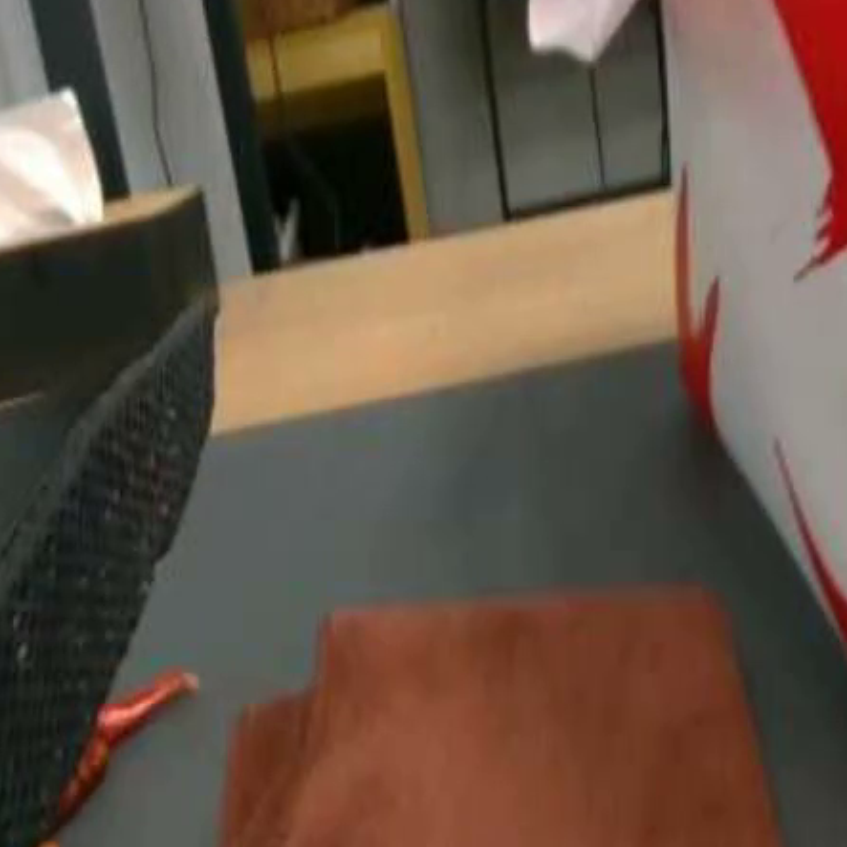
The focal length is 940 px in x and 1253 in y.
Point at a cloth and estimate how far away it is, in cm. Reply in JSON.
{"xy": [540, 761], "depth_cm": 25.0}
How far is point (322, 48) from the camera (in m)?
2.368
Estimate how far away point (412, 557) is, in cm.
37.2
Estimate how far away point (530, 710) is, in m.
0.265
